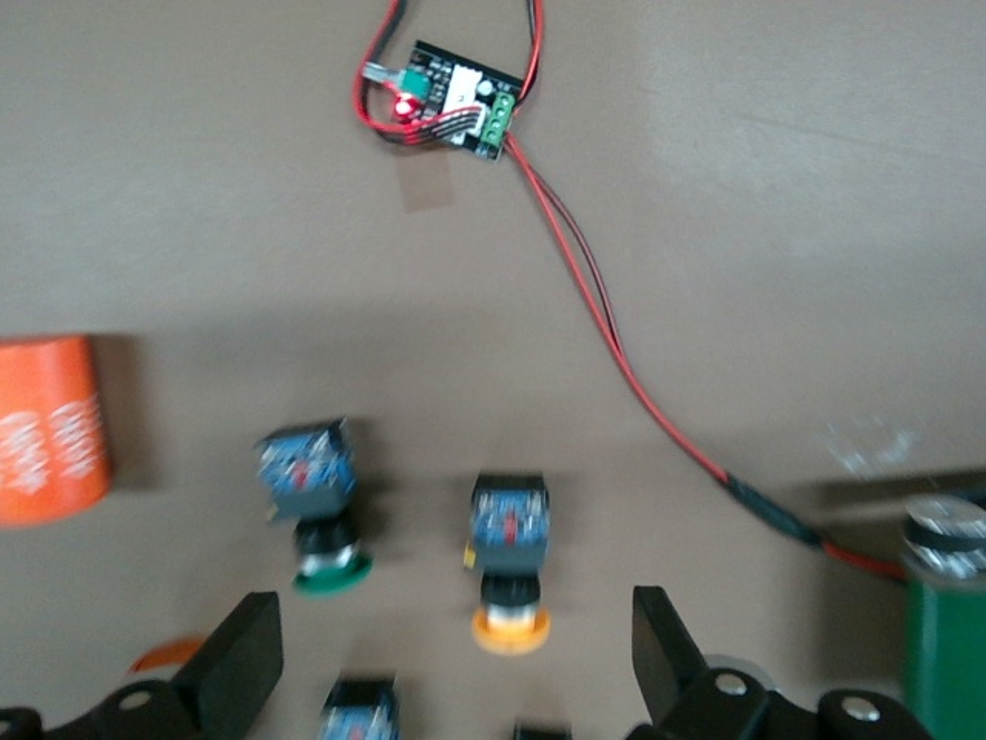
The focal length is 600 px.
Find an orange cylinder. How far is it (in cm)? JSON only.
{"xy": [53, 446], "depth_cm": 26.5}
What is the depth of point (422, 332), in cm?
28.4
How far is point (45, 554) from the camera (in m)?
0.317
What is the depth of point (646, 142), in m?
0.263
